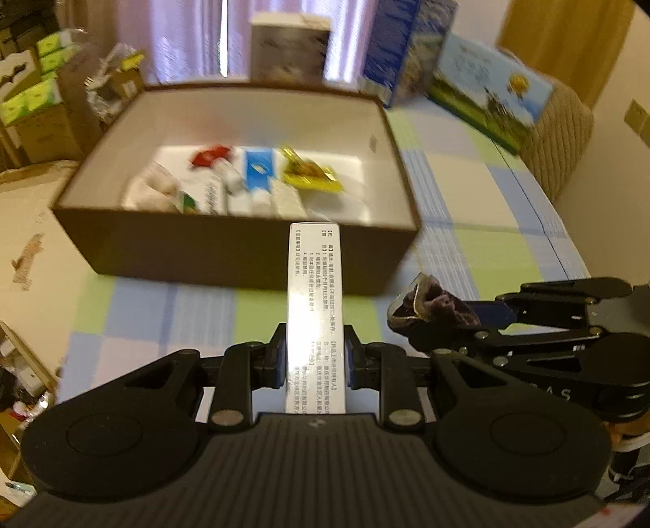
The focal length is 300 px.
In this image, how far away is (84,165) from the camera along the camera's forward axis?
9.50 inches

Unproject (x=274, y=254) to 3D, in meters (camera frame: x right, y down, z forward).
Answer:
(-0.036, -0.002, 0.255)

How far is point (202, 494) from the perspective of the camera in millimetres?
37

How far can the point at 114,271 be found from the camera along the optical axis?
28.2 cm

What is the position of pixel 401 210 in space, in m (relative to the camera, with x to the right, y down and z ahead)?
(0.080, -0.044, 0.278)

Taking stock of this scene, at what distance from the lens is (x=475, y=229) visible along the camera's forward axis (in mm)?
411

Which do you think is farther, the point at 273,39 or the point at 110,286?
the point at 273,39

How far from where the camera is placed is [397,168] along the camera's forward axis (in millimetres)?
292

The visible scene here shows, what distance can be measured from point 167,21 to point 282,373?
65.63 inches

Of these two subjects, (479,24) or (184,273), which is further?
(479,24)

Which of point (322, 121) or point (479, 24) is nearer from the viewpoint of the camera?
point (322, 121)

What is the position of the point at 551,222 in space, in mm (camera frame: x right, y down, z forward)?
(458, -66, 459)

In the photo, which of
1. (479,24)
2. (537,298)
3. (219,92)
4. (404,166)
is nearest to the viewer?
(537,298)

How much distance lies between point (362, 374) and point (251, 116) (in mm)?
395

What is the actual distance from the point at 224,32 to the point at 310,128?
3.932 ft

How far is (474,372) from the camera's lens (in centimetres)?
7.9

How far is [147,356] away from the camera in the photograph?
250 millimetres

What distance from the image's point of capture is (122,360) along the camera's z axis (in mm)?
242

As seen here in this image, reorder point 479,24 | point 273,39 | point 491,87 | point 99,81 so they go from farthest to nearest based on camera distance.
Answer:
1. point 99,81
2. point 479,24
3. point 491,87
4. point 273,39

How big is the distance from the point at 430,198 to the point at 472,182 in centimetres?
12.2

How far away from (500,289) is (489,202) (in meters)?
0.180

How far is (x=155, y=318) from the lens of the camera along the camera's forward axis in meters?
0.275

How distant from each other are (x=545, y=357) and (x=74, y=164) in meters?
1.216
